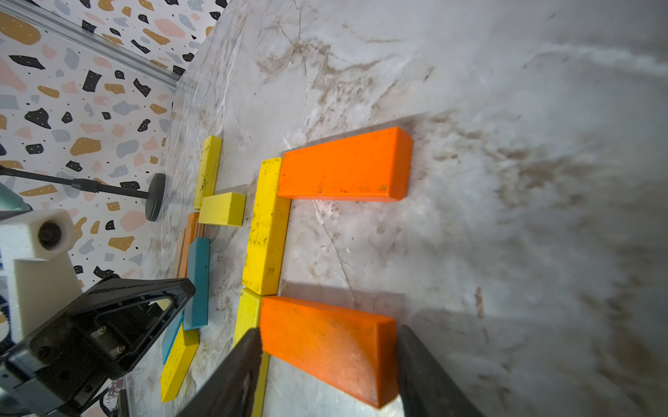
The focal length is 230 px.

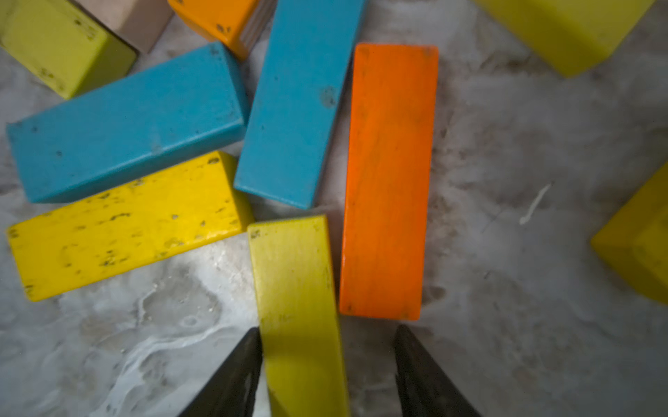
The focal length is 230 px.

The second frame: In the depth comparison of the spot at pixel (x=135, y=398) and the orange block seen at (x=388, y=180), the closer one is the orange block seen at (x=388, y=180).
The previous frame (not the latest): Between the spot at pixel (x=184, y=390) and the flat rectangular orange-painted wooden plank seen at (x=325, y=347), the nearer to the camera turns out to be the flat rectangular orange-painted wooden plank seen at (x=325, y=347).
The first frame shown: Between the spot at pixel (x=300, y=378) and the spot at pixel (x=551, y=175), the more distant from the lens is the spot at pixel (x=300, y=378).
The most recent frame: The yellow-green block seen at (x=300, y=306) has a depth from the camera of 86 millimeters.
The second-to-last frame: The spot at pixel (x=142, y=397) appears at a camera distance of 387 millimeters.
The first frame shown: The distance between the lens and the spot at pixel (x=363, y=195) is 108 millimeters.
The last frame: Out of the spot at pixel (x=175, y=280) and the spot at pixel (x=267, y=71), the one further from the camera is the spot at pixel (x=175, y=280).
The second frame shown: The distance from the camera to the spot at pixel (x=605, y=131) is 89 millimeters.
